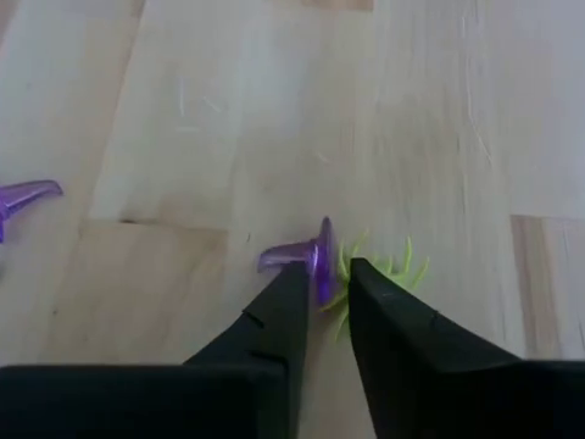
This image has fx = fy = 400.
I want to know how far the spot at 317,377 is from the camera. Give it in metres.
approximately 0.106 metres
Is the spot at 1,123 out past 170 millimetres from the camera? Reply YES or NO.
NO
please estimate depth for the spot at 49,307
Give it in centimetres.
approximately 10.9 centimetres
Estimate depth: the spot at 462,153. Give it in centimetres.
approximately 13.1 centimetres
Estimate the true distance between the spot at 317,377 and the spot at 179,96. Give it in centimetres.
approximately 9.9 centimetres
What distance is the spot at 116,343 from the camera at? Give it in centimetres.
approximately 10.7 centimetres
